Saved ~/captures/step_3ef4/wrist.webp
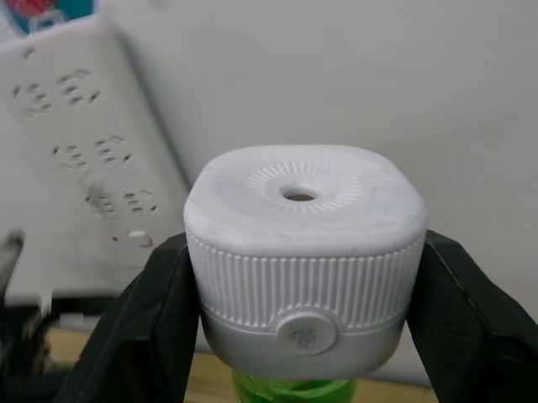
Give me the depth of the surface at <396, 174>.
8.8 cm from the camera.
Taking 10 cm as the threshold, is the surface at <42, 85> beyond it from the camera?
Yes.
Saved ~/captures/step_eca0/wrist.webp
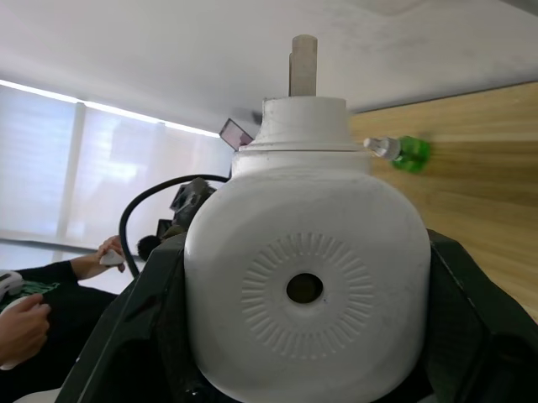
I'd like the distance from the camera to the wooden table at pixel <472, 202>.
Its depth is about 34.0 cm.
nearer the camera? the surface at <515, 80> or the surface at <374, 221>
The surface at <374, 221>.
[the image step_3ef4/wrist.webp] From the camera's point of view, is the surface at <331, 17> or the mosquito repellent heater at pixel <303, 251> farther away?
The surface at <331, 17>, by depth.
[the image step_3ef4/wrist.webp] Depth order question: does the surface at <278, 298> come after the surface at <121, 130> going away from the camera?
No.
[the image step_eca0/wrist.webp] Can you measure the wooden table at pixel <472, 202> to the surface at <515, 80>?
The distance is about 14.1 cm.
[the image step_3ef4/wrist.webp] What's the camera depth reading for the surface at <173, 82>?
Looks like 21.0 cm.
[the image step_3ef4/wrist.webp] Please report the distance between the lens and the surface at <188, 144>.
The surface at <188, 144> sits about 23.5 cm away.
